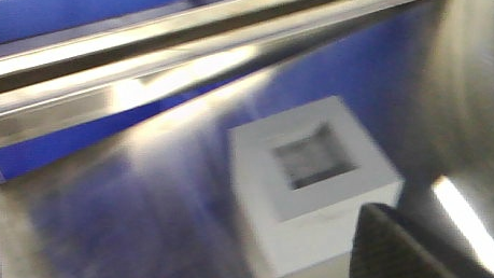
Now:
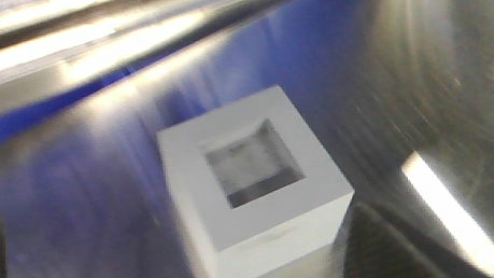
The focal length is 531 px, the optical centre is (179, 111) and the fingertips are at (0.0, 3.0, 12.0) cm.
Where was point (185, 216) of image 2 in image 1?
[247, 203]
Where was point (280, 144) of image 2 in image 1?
[336, 143]
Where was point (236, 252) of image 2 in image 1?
[295, 226]
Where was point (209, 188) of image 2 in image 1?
[273, 173]
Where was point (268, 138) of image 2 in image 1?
[325, 139]
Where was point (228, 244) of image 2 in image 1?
[289, 216]
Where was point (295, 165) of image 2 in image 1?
[349, 159]
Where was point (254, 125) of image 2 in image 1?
[314, 127]
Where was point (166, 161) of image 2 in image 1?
[235, 154]
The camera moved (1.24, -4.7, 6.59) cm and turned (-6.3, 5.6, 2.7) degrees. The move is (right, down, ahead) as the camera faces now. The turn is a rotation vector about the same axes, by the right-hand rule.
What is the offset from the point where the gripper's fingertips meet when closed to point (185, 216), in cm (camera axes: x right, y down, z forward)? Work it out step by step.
Match in image 1: (247, 203)
Lens distortion: small
Without the rotation = (247, 203) rotated by (6.3, -5.6, -2.7) degrees = (197, 141)
Disparity in y = 141 - 216 = -75 px
Pixels from centre = 141 - 111 = 30 px
Depth = (focal length × move down - pixels from centre × move ahead) / disparity = (531 × (-4.7) - 30 × 6.59) / (-75) = (-2495.7 - 197.7) / (-75) = -2693.4 / (-75) = 35.9 cm
Right of the camera = (x - centre x) × depth / focal length = (185 - 179) × 35.9 / 531 = 0.4 cm
Down from the camera = (y - centre y) × depth / focal length = (216 - 111) × 35.9 / 531 = 7.1 cm
Offset = (right, down, depth) - fingertips = (0.4, 7.1, 35.9) - (0.0, 3.0, 12.0) = (0.4, 4.1, 23.9) cm
Is that point where the fingertips would close? no
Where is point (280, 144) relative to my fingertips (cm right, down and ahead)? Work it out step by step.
Match in image 1: (336, 143)
Lens distortion: small
Without the rotation = (336, 143) rotated by (6.3, -5.6, -2.7) degrees = (281, 78)
Disparity in y = 78 - 144 = -66 px
Pixels from centre = 78 - 111 = -33 px
Depth = (focal length × move down - pixels from centre × move ahead) / disparity = (531 × (-4.7) - (-33) × 6.59) / (-66) = (-2495.7 - (-217.47)) / (-66) = -2278.23 / (-66) = 34.5 cm
Right of the camera = (x - centre x) × depth / focal length = (280 - 179) × 34.5 / 531 = 6.6 cm
Down from the camera = (y - centre y) × depth / focal length = (144 - 111) × 34.5 / 531 = 2.1 cm
Offset = (right, down, depth) - fingertips = (6.6, 2.1, 34.5) - (0.0, 3.0, 12.0) = (6.6, -0.9, 22.5) cm
Is that point where the fingertips would close? no
